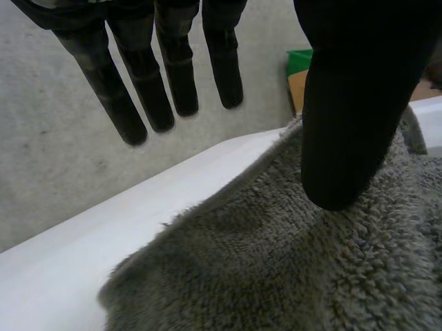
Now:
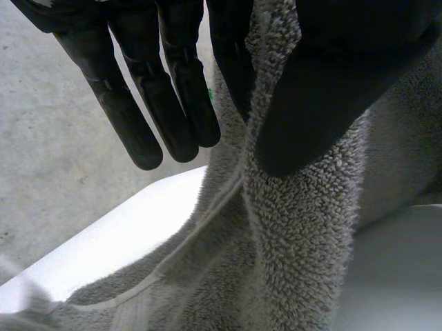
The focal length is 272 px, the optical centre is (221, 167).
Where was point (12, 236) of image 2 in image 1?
[105, 166]
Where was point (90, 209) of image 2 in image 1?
[168, 155]
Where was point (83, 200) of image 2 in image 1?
[163, 145]
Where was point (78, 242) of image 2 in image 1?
[156, 181]
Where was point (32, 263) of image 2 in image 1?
[117, 193]
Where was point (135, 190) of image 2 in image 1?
[209, 144]
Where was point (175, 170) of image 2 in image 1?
[249, 129]
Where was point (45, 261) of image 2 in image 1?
[129, 193]
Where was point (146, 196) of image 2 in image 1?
[220, 150]
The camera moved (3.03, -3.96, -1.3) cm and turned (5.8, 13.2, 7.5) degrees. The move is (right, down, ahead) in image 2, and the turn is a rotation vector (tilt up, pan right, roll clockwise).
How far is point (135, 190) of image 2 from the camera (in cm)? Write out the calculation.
Match in image 1: (209, 144)
Lens distortion: small
With the camera's turn undone = (209, 144) rotated by (-5.8, -13.2, -7.5) degrees = (143, 177)
Parallax in y = 177 - 190 = -13 px
Pixels from centre = 177 - 167 = 10 px
Depth = (focal length * move down - pixels from centre * move ahead) / parallax = (272 * (-3.96) - 10 * (-1.3)) / (-13) = (-1077.12 - (-13)) / (-13) = -1064.12 / (-13) = 81.9 cm
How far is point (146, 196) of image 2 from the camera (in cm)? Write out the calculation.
Match in image 1: (220, 150)
Lens distortion: small
With the camera's turn undone = (220, 150) rotated by (-5.8, -13.2, -7.5) degrees = (156, 182)
Parallax in y = 182 - 196 = -14 px
Pixels from centre = 182 - 167 = 15 px
Depth = (focal length * move down - pixels from centre * move ahead) / parallax = (272 * (-3.96) - 15 * (-1.3)) / (-14) = (-1077.12 - (-19.5)) / (-14) = -1057.62 / (-14) = 75.5 cm
